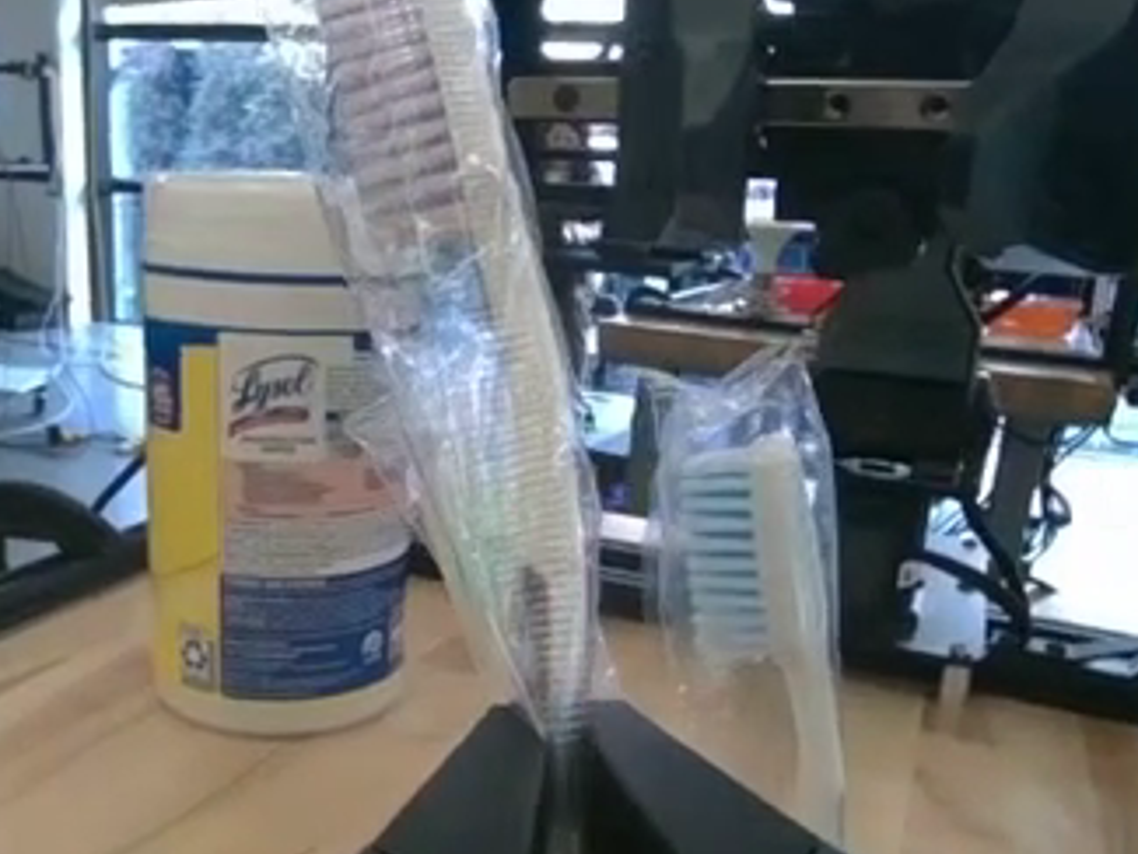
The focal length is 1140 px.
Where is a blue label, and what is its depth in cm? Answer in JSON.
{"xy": [309, 628], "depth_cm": 43.8}
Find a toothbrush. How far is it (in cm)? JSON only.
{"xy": [747, 533], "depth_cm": 14.1}
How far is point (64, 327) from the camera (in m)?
5.114
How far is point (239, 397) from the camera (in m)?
0.408
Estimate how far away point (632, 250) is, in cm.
26.6
